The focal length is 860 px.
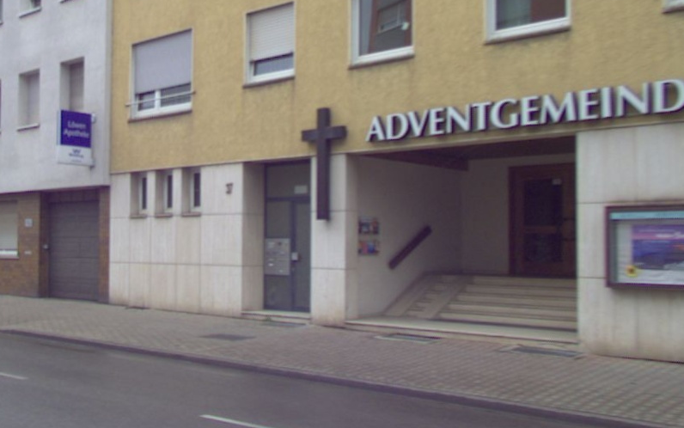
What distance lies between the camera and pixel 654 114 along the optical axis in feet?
41.3

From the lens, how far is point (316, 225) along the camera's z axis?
15.8 meters

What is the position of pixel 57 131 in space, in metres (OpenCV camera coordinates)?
(-7.01, -2.01, 20.38)

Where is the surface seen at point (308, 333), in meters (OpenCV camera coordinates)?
(-0.61, 1.99, 14.99)

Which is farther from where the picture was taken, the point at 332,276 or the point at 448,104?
the point at 332,276

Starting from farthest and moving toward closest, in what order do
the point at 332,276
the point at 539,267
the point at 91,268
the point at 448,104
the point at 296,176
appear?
1. the point at 91,268
2. the point at 539,267
3. the point at 296,176
4. the point at 332,276
5. the point at 448,104

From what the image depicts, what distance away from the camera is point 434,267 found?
18.2 metres

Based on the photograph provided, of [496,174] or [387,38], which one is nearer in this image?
[387,38]

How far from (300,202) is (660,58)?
6.81 meters

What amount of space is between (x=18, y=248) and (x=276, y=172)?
854cm

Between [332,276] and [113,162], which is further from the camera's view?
[113,162]

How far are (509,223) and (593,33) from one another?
620cm

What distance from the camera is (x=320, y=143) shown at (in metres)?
15.6

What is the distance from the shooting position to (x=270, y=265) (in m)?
17.3

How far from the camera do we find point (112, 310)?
727 inches

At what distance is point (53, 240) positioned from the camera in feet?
70.0

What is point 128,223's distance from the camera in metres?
19.0

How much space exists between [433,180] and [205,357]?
7.39 metres

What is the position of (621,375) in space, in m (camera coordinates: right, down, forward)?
(3.27, 1.89, 11.42)

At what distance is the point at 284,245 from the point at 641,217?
22.0 feet

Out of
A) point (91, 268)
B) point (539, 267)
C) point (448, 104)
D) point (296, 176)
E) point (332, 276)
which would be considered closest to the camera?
point (448, 104)

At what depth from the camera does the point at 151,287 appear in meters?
18.4

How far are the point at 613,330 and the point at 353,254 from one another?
14.6ft
